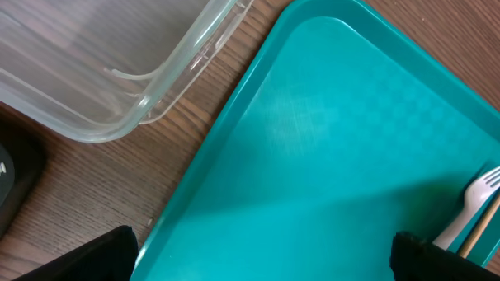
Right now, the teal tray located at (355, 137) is 17cm from the gripper tips.
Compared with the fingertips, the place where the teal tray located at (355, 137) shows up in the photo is higher.
